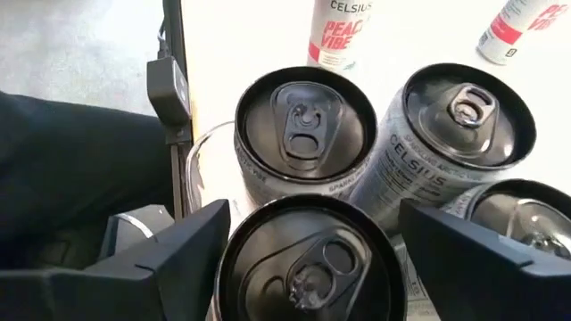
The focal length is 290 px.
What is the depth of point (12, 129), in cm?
32.6
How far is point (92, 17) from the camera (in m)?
1.514
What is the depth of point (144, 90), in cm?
129.5
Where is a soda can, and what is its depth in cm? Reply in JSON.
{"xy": [342, 16], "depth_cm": 25.2}
